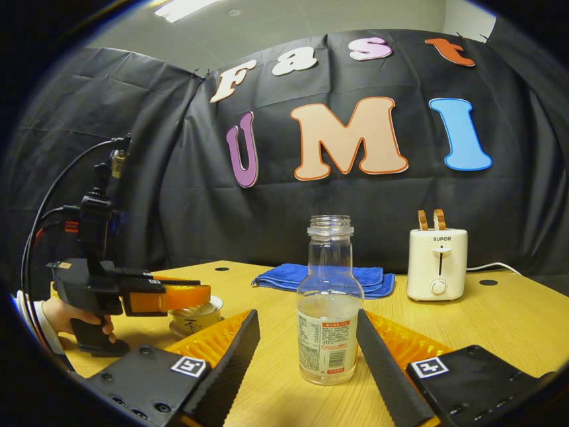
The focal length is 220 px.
Operator: Between the toaster at (436, 263) and point (469, 263), what's the distance, in mm? Just the number.
Robot: 307
Operator: Point (185, 176) to point (312, 330), how far, in mm? Just the number.
Robot: 1130
Operator: Taking the small teacup at (195, 321) as the closer one, how much farther is the toaster at (436, 263), in mm? Just the number.
Robot: 79
Operator: I'd like the distance from the camera to point (242, 297). Measure in mm. Just the number.
Robot: 454
Operator: depth from camera for point (162, 104)
Measure in mm. Just the number.
Robot: 985
Operator: Taking depth into account, what's the distance between the small teacup at (195, 321) and point (162, 104), in mm? Just the number.
Robot: 1355
Operator: I want to know how far point (156, 101) is from the camera. Measure in mm. Just the number.
Robot: 954
Operator: Say whether point (425, 249) sits closer to the lens than point (185, 176) does. Return a boolean.
Robot: true
